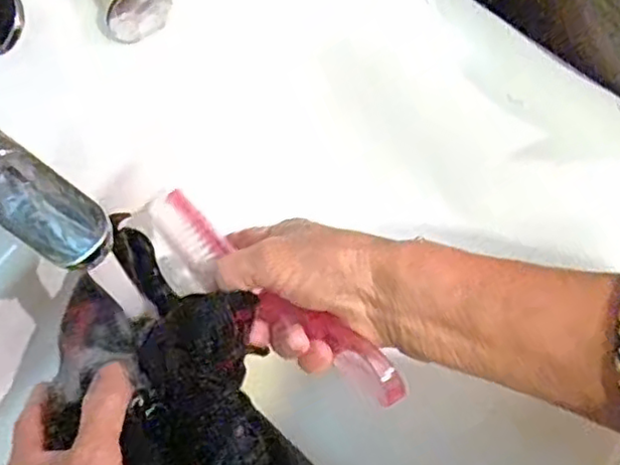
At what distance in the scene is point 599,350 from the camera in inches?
10.06

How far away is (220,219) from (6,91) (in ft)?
0.46

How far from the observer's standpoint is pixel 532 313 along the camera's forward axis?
0.875 ft

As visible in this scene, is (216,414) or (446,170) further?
(446,170)

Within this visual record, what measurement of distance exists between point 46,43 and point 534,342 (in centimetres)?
29.1

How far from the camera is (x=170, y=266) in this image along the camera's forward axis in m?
0.38

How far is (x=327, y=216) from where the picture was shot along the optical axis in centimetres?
42.7

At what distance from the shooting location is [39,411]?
0.36 m

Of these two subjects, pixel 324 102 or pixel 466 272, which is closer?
pixel 466 272

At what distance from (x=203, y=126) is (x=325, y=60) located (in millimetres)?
85

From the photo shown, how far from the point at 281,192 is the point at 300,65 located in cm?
7.9

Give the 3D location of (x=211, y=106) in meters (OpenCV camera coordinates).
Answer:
(-0.059, -0.076, 0.404)

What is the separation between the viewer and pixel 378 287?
0.980 feet

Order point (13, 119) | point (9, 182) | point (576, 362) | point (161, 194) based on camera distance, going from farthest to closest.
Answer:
point (161, 194) → point (13, 119) → point (9, 182) → point (576, 362)

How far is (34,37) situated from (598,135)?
32.2 cm

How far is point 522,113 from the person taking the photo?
400mm

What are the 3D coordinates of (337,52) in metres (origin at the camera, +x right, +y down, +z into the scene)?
(0.017, -0.110, 0.411)

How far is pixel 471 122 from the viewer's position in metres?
0.41

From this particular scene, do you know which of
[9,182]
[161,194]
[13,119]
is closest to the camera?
[9,182]

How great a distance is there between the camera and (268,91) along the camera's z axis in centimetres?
41.2

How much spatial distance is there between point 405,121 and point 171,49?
0.486 feet

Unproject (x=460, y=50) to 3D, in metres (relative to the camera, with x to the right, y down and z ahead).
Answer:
(0.089, -0.107, 0.401)

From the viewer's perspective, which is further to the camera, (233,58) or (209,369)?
(233,58)
